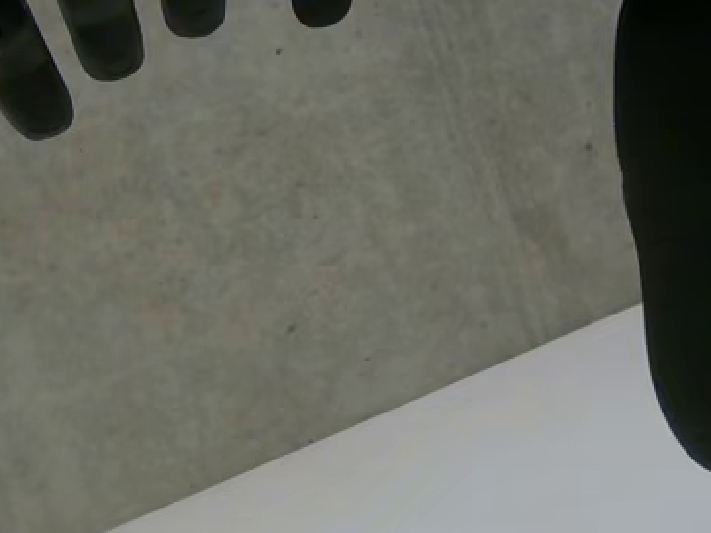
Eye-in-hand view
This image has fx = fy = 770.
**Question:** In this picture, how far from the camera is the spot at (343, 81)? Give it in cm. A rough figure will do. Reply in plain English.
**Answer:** The estimated depth of the spot at (343, 81) from the camera is 65 cm.

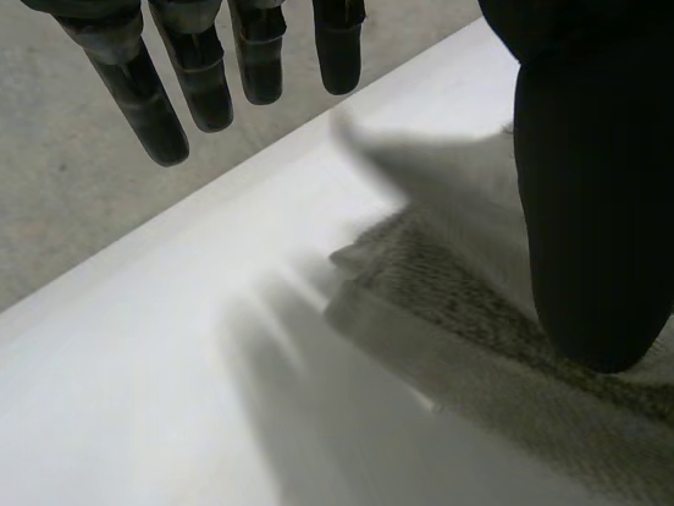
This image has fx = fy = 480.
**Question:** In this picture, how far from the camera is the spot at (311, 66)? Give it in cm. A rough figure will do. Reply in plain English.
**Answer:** The estimated depth of the spot at (311, 66) from the camera is 63 cm.

